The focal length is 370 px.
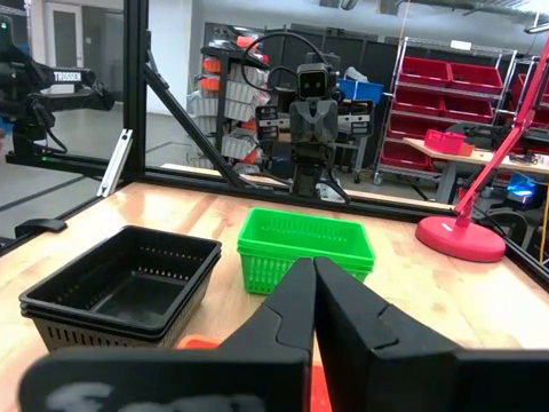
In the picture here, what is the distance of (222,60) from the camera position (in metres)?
2.443

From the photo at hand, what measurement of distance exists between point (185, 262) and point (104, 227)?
215 millimetres

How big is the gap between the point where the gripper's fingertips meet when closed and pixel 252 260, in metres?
0.301

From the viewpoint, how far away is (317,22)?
4.131m

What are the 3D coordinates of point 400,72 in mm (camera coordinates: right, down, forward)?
(1252, -1318, 3694)

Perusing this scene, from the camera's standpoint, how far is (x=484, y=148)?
272.4cm

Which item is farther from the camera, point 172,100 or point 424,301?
point 172,100

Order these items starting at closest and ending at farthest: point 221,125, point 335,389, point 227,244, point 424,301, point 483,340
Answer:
point 335,389, point 483,340, point 424,301, point 227,244, point 221,125

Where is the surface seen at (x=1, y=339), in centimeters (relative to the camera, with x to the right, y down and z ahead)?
(-23.0, 11.2, 31.1)

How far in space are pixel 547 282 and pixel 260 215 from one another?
1.378ft

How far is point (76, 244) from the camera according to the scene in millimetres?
485

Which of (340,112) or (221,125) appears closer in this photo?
(340,112)

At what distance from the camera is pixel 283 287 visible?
0.275 ft

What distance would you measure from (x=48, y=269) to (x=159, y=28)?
15.290ft

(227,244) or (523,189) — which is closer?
(227,244)

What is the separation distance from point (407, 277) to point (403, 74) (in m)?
3.641

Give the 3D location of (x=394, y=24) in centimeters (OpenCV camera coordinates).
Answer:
(129.3, -195.9, 403.0)

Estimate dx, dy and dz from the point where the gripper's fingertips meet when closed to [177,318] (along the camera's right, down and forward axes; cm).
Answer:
(-8.4, 6.7, 17.6)

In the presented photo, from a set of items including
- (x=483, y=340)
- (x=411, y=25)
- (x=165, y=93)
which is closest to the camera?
(x=483, y=340)

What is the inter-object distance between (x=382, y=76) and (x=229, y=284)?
3927mm

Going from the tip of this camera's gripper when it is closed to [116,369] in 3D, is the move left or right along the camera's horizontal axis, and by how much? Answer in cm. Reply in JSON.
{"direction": "left", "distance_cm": 2.6}

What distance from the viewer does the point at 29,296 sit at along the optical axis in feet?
0.881

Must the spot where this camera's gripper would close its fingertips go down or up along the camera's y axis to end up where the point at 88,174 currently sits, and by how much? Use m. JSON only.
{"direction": "up", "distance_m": 0.085}

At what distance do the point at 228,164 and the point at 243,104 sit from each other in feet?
6.431

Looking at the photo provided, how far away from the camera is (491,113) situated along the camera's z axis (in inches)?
143.05

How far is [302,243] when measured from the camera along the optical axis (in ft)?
1.635

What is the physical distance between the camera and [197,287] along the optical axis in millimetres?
327
